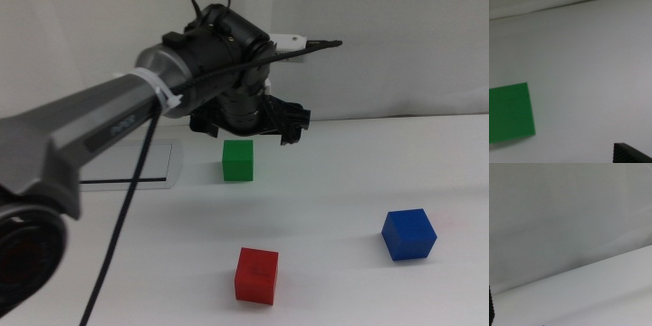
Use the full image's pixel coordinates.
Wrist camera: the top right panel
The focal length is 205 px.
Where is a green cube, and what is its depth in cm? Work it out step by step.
Position in the image: (505, 113)
Edge pixels: (499, 87), (508, 140)
Size in the image = √((508 − 499)² + (140 − 87)²) = 54 px
True size ≈ 5.2 cm
Depth = focal length × true size / size in the image = 205 × 5.2 / 54 = 19.7 cm
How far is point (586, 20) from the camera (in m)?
0.262
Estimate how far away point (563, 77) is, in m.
0.251
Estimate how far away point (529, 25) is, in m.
0.263
